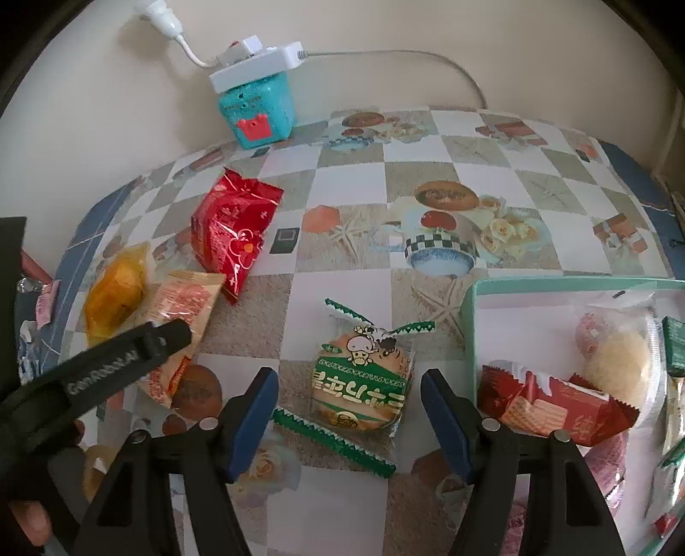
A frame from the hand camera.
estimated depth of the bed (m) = can't see any bed
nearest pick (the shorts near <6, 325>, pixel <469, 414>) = shorts not visible
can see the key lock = no
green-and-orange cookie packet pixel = <362, 385>
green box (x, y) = <471, 306>
